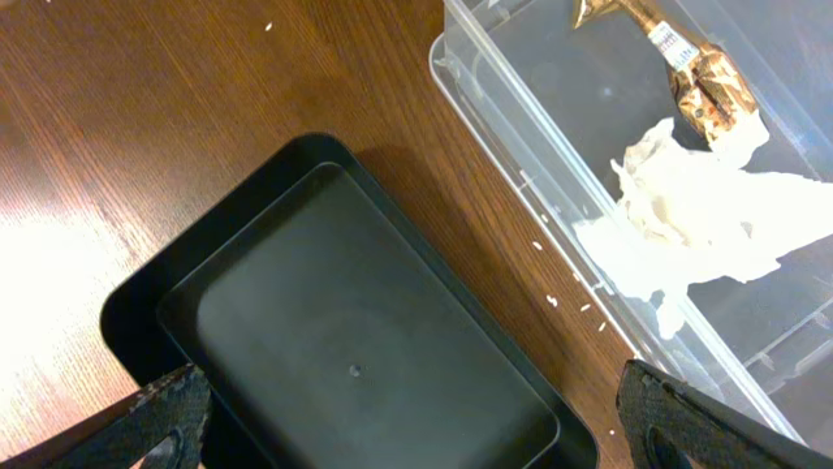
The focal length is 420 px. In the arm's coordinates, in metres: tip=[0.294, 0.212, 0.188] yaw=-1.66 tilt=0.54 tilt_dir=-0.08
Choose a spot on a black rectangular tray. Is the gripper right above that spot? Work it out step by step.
Black rectangular tray: at (352, 325)
Spot straight below the gripper: (417, 308)
Offset right in the image ≈ -0.046 m
Offset up in the image ≈ -0.012 m
Image right, in the arm's axes = (cos(yaw), sin(yaw)) = (cos(-1.66), sin(-1.66)) = (-0.089, -0.996)
Image up, in the arm's axes = (-sin(yaw), cos(yaw)) = (0.996, -0.089)
Move = offset right × image right + offset up × image up = -0.046 × (-0.089, -0.996) + (-0.012) × (0.996, -0.089) = (-0.008, 0.047) m
Target = tip + move = (0.294, 0.212) + (-0.008, 0.047) = (0.286, 0.259) m
Length of the move = √((-0.008)² + 0.047²) = 0.048 m
Lined up (within 0.02 m)? 0.048 ≥ 0.02, so no
